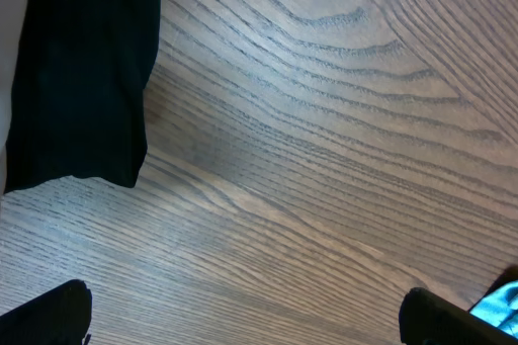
(1) Which way is the dark cloth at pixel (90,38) from the gripper, left or right? Answer in a sentence.
Solution: With respect to the fingers, the dark cloth is located on the left.
(2) Would the gripper still be short of the dark cloth after advancing 0.022 metres in the direction it points? True or false?
Solution: True.
(3) Vertical misalignment, gripper frame, to the dark cloth: how much and which way? Answer in a sentence.
Solution: To bring the jaws onto the dark cloth vertically in the wrist view, the gripper should travel 0.068 metres up.
